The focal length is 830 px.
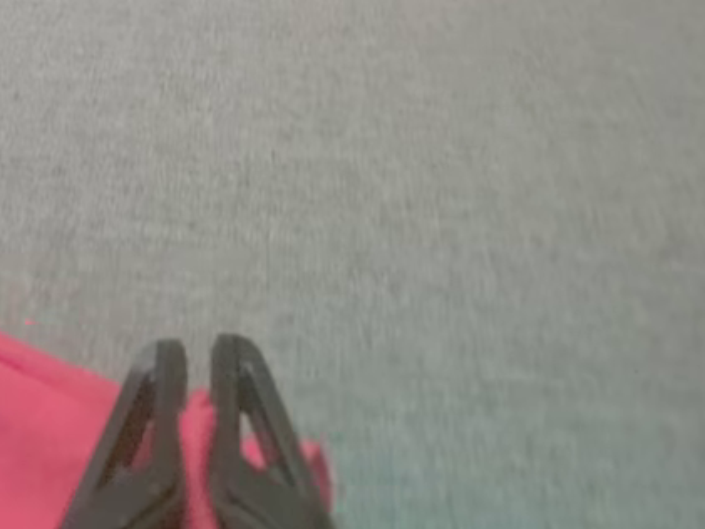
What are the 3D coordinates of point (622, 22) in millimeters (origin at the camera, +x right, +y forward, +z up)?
(84, 288, 77)

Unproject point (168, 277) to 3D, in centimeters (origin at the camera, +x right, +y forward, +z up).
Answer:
(-4.1, 18.0, -0.3)

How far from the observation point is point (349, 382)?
6.74 inches

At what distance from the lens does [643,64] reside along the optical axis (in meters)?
0.27

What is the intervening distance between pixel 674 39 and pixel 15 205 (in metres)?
0.21

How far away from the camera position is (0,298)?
0.17 meters

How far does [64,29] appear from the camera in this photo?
24.1cm

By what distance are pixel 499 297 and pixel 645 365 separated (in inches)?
1.28

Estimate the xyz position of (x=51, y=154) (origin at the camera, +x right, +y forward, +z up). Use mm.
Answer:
(-76, 200, 28)

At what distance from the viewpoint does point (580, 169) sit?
228 millimetres

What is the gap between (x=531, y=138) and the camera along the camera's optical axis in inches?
9.21

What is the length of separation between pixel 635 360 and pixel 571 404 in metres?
0.02

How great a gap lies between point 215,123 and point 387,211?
0.171ft

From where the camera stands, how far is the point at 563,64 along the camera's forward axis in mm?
263

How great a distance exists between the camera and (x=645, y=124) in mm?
246

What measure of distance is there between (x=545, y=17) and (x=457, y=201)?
10.3 centimetres

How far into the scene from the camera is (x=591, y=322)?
0.634 ft
